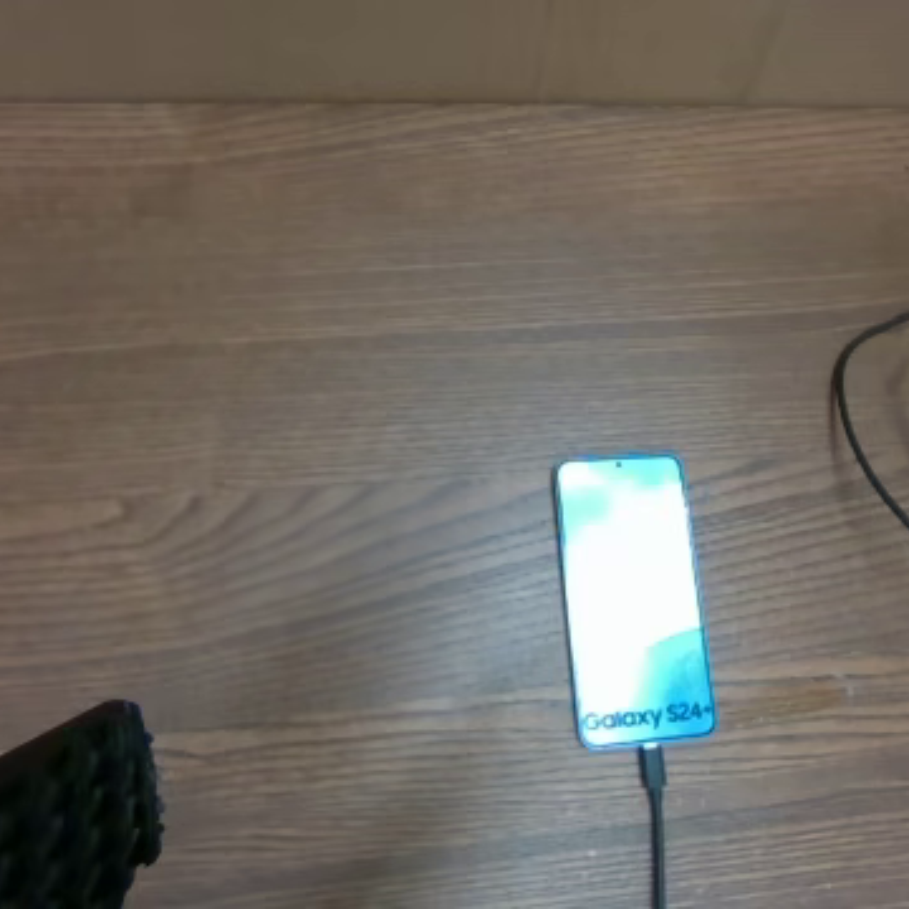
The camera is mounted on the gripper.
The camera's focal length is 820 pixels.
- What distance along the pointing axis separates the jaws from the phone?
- 29.7 centimetres
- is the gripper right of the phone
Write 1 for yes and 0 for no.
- 0
